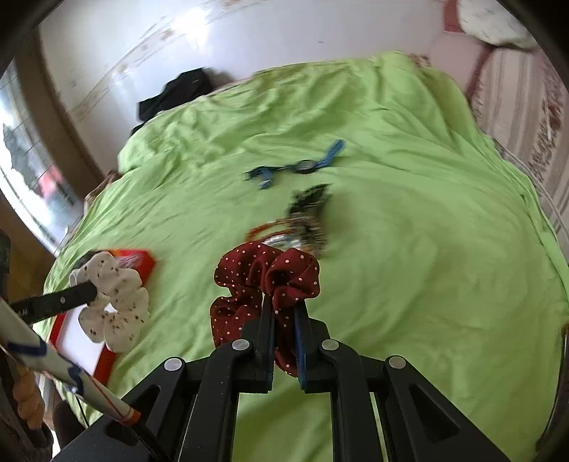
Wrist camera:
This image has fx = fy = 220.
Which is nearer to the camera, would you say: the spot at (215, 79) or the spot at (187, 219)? spot at (187, 219)
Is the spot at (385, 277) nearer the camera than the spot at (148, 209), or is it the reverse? spot at (385, 277)
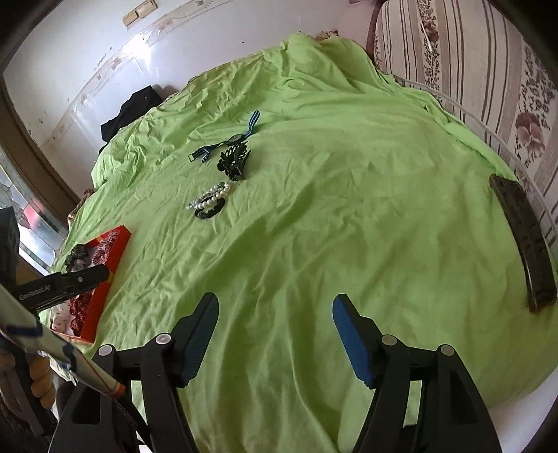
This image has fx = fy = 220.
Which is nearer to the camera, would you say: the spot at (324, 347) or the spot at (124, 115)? spot at (324, 347)
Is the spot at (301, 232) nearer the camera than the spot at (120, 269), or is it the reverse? spot at (301, 232)
